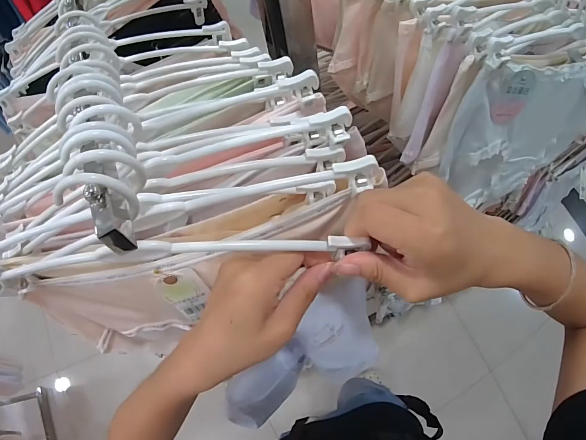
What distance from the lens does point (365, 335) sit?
11.83 inches

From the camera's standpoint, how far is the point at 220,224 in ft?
0.886

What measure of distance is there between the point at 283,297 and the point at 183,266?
76mm

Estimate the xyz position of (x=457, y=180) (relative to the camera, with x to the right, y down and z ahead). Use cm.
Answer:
(18.7, -4.3, 39.7)

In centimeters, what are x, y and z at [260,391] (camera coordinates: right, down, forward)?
(-2.6, 16.0, 32.5)

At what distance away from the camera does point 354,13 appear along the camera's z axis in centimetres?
38.2

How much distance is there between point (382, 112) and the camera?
468 millimetres

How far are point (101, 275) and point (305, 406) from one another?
109.8cm

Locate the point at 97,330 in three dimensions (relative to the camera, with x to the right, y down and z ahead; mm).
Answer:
(-186, 109, 319)

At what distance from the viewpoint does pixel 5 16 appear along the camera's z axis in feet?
2.599

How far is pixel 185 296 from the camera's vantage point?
0.908 ft

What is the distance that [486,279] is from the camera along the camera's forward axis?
20.2 cm

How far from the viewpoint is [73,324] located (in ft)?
0.979

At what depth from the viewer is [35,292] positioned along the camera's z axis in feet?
0.790
